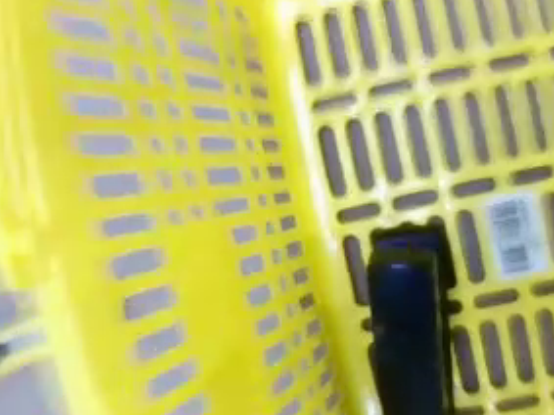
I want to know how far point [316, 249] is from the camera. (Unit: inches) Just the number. 11.7
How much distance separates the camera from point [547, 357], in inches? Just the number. 10.9
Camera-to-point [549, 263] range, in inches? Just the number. 10.8
